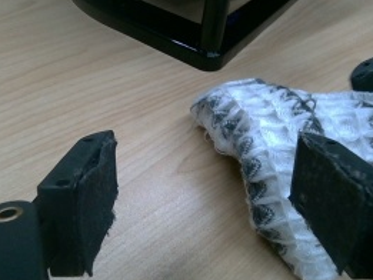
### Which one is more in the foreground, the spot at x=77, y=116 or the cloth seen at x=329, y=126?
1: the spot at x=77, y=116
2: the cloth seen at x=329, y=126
2

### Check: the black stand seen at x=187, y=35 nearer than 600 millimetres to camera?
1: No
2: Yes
2

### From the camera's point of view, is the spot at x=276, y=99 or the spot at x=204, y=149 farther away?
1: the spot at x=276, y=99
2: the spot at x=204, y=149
2

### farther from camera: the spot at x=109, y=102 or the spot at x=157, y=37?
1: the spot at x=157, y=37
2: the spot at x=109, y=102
1

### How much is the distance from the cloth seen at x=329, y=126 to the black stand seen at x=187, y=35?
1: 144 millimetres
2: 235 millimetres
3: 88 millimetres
1

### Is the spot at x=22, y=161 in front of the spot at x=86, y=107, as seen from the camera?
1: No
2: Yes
2

